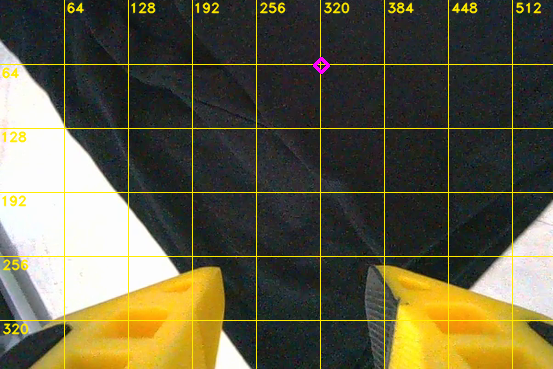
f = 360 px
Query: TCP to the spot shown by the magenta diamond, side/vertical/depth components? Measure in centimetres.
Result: 1.5 centimetres right, 2.7 centimetres up, 12.7 centimetres forward
